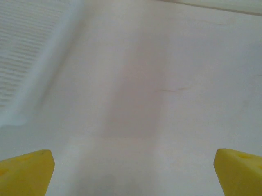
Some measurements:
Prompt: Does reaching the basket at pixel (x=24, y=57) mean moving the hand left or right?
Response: Left.

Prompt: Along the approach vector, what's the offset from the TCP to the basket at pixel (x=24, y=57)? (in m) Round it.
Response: Roughly 0.22 metres.

